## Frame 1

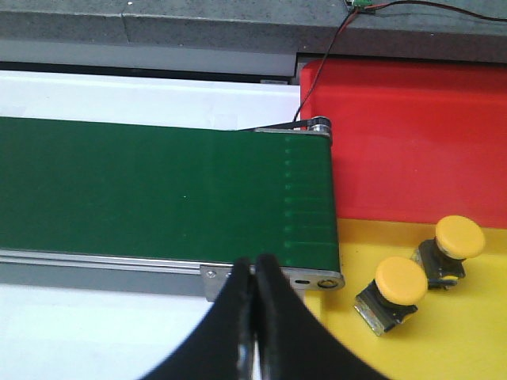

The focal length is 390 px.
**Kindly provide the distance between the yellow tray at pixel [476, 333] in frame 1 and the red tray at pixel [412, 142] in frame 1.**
23.2 centimetres

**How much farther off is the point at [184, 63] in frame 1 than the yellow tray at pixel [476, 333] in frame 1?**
21.5 centimetres

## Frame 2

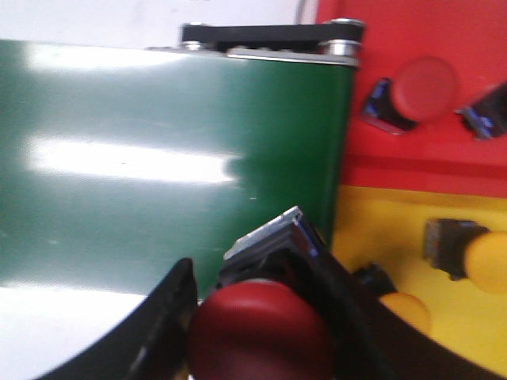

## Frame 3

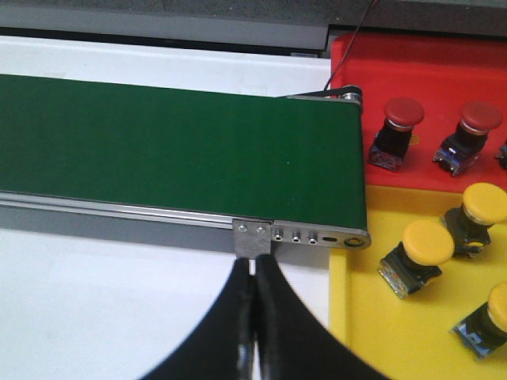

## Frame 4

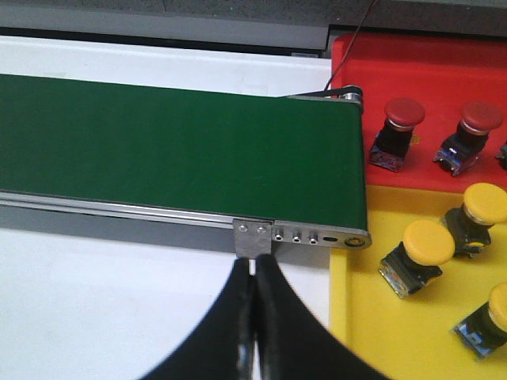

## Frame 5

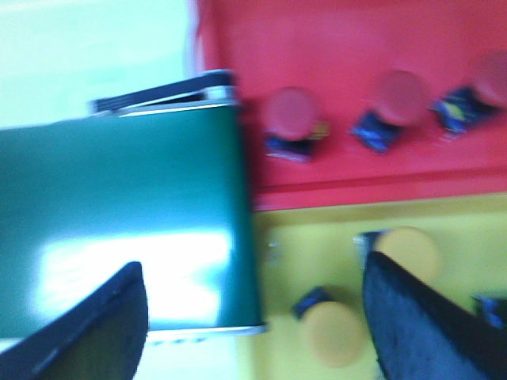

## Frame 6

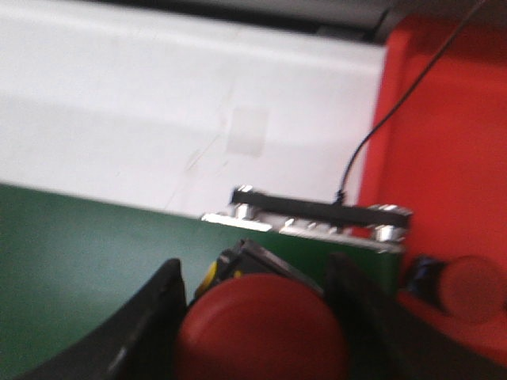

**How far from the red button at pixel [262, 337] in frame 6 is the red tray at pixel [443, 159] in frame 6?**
27.3 centimetres

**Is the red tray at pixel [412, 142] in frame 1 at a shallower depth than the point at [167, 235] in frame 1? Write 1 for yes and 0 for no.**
0

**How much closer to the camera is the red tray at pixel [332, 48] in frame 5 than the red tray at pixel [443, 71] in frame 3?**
17.3 centimetres

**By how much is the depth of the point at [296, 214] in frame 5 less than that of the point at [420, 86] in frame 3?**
20.4 centimetres

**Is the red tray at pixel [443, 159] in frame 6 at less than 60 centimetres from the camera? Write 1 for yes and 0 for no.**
1

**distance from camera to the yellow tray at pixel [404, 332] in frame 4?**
32.7 centimetres

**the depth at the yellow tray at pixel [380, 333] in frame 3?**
32.7 centimetres

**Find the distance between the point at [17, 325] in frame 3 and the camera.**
34.1 centimetres

